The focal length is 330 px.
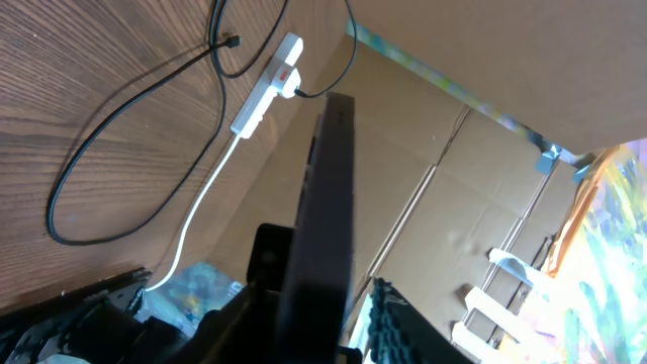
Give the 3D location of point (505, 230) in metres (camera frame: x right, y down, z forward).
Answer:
(0.544, 0.142, 0.978)

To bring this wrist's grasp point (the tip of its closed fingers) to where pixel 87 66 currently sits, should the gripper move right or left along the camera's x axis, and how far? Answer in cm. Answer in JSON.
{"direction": "left", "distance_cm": 18.3}

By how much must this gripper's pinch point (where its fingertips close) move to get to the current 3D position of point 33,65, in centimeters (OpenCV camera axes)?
(-19.2, -11.1, 12.0)

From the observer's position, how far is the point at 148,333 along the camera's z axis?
384 millimetres

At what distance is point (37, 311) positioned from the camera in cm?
33.8

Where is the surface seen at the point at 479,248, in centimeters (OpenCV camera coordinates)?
(46.4, 19.6, 97.7)

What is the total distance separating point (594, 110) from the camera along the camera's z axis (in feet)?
2.436

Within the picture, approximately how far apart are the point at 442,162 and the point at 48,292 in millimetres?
930

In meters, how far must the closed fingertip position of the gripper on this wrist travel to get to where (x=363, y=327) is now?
0.958

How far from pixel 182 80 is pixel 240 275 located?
0.723 meters

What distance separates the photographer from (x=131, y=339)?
1.266 feet

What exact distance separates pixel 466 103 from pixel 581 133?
30.2 cm

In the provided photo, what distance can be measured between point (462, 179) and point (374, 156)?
0.273 meters

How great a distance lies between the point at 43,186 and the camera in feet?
0.911

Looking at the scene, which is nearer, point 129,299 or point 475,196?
point 129,299

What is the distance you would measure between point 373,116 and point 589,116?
534 millimetres

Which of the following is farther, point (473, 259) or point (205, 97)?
point (473, 259)

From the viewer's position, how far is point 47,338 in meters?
0.350

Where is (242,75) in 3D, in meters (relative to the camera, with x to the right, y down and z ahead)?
(-0.128, -0.166, 0.509)

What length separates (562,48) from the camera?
0.633 meters

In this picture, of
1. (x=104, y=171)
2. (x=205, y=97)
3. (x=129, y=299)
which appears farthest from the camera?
(x=129, y=299)

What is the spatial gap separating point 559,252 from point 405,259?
460 mm

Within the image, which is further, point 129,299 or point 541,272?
point 541,272

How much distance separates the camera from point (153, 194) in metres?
0.460

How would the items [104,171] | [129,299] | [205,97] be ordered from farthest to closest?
[129,299], [205,97], [104,171]

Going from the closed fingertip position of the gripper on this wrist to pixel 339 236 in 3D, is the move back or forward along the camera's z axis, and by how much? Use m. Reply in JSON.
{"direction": "back", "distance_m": 0.025}

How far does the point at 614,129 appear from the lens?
76.7cm
